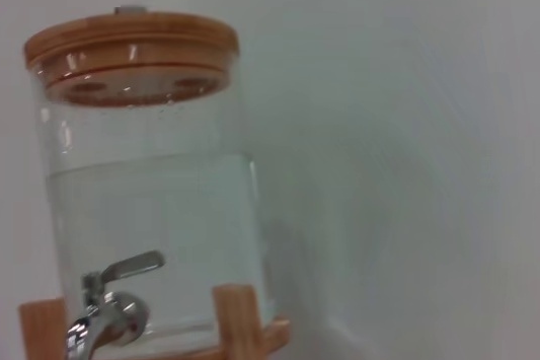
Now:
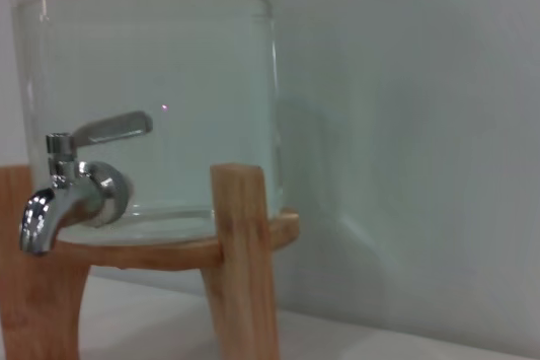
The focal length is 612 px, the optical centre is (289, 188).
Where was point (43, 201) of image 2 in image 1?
[82, 327]
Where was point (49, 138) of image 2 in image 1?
[83, 277]
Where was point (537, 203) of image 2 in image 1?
[486, 294]
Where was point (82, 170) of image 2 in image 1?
[108, 300]
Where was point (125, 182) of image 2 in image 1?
[143, 306]
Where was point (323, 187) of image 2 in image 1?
[310, 293]
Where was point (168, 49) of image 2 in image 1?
[173, 198]
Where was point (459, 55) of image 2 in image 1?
[407, 177]
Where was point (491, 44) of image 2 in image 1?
[431, 167]
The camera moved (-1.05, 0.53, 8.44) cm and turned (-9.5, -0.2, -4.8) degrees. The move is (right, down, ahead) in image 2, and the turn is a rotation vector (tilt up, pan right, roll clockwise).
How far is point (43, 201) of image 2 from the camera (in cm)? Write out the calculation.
Match in image 1: (82, 327)
Lens distortion: small
Without the rotation = (82, 327) rotated by (9.5, 0.2, 4.8) degrees = (82, 206)
Disparity in x = 82 − 43 = 39 px
Pixels from centre = 82 − 289 = -207 px
Depth = (focal length × move right − pixels from centre × move ahead) / disparity = (612 × (-1.05) − (-207) × 8.44) / 39 = (-642.6 − (-1747.08)) / 39 = 1104.48 / 39 = 28.3 cm
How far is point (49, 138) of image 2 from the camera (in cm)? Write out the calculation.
Match in image 1: (83, 277)
Lens distortion: small
Without the rotation = (83, 277) rotated by (9.5, 0.2, 4.8) degrees = (85, 158)
Disparity in x = 85 − 49 = 36 px
Pixels from centre = 85 − 289 = -204 px
Depth = (focal length × move right − pixels from centre × move ahead) / disparity = (612 × (-1.05) − (-204) × 8.44) / 36 = (-642.6 − (-1721.76)) / 36 = 1079.16 / 36 = 30.0 cm
